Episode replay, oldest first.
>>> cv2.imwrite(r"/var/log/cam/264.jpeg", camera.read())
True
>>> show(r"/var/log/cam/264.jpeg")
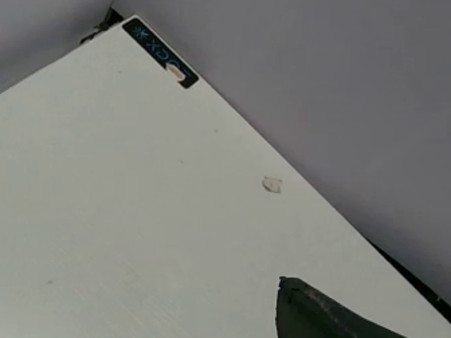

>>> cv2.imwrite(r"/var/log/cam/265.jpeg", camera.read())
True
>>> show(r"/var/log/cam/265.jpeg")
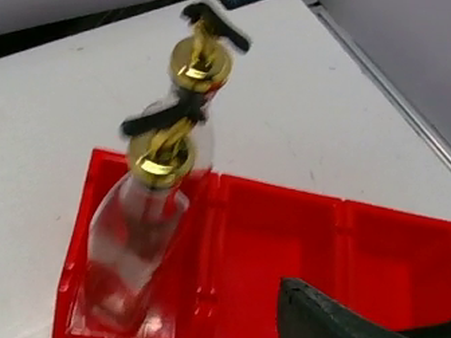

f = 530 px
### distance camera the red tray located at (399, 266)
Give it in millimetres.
584

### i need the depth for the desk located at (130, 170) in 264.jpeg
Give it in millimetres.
539

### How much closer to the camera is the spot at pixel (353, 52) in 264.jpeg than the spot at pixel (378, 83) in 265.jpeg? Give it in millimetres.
162

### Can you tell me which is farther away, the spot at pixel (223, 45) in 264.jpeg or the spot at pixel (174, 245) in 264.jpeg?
spot at pixel (223, 45) in 264.jpeg

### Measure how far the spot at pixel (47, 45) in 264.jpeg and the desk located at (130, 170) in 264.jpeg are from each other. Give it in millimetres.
188

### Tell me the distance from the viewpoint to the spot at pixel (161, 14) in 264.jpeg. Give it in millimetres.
661

